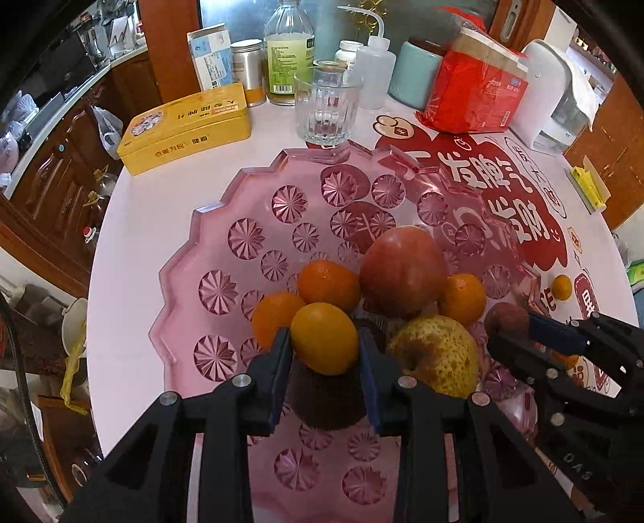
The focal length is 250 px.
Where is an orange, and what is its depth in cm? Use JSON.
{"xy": [324, 338], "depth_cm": 10.6}
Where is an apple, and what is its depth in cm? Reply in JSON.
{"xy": [403, 274], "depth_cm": 14.8}
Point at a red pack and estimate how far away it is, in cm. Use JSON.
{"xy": [475, 97], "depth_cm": 25.8}
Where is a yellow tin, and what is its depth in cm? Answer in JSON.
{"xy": [185, 129], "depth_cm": 23.2}
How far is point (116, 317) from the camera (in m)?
0.177
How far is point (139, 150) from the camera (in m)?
0.223
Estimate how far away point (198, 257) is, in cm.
14.5
